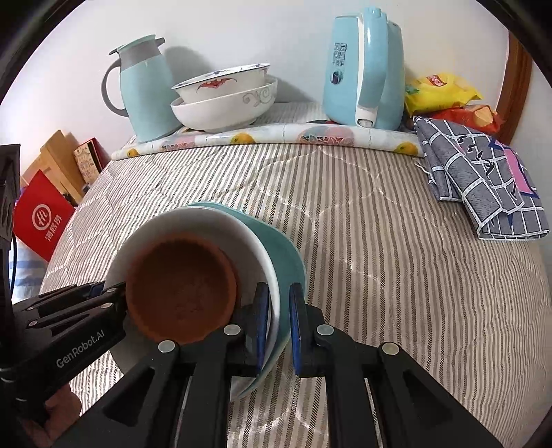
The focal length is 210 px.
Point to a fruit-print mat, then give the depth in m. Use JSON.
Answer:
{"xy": [276, 136], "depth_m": 0.280}

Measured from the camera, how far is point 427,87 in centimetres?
24.7

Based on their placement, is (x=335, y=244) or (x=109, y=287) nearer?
(x=109, y=287)

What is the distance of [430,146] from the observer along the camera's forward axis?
0.214m

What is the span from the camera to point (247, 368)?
0.063 metres

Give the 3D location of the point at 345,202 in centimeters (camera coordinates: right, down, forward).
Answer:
(7.2, -3.6, 22.3)

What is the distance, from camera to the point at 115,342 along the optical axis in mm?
80

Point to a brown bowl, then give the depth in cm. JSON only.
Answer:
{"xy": [179, 286], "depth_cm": 12.1}

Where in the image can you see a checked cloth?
(483, 186)

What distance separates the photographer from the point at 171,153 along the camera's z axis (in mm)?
322

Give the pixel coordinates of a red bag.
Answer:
(41,214)

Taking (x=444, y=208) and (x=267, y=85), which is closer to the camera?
(x=444, y=208)

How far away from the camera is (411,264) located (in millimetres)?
173

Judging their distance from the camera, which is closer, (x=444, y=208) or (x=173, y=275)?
(x=173, y=275)

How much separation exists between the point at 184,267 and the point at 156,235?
2.9 cm

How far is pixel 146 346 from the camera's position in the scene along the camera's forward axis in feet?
0.331

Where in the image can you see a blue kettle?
(362, 69)

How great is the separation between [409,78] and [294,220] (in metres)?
0.413

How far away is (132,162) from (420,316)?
50.8 centimetres

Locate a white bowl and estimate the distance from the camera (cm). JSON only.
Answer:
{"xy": [193, 224], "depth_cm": 12.8}

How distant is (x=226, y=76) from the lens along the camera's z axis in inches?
9.13

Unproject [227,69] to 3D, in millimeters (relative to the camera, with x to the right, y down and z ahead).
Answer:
(-111, -353, 341)
